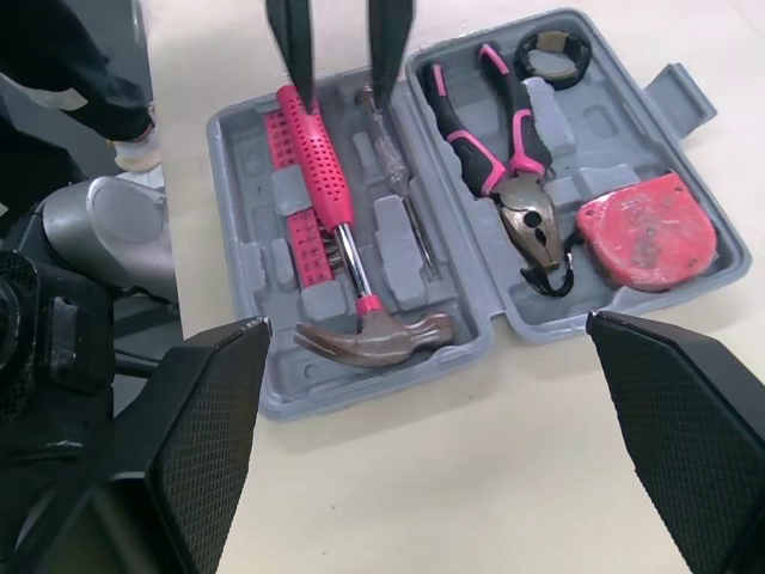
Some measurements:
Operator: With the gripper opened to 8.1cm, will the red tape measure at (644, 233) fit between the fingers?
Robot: Yes.
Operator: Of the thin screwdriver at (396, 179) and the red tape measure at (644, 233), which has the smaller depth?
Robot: The red tape measure.
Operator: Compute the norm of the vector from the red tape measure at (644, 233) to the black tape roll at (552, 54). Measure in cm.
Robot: Approximately 13.8cm.
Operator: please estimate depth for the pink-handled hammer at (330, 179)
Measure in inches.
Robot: Approximately 9.8in.
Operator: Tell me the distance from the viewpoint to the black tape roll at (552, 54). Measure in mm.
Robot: Approximately 288mm.
